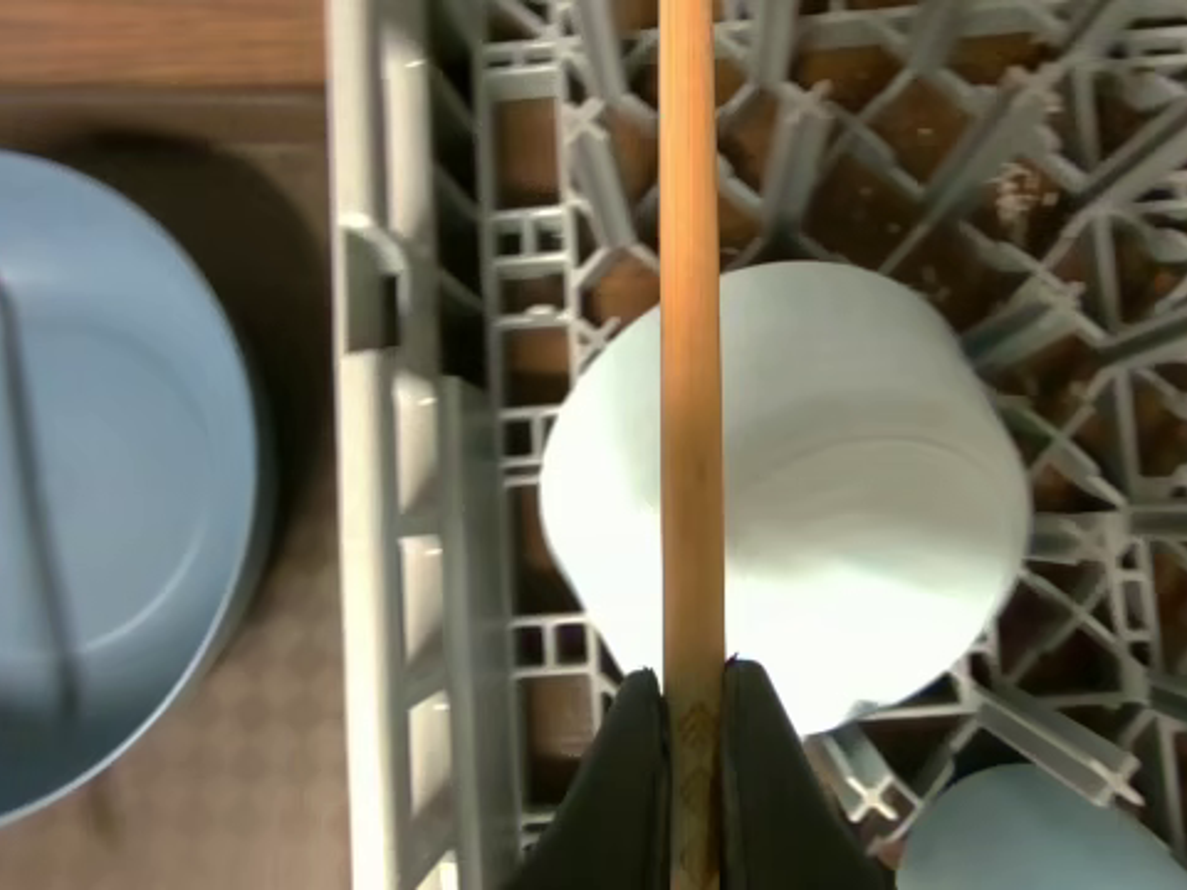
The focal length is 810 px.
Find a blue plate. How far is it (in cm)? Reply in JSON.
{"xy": [117, 495], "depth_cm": 27.6}
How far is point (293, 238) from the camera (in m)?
0.287
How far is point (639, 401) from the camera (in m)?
0.170
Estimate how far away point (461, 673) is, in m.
0.213
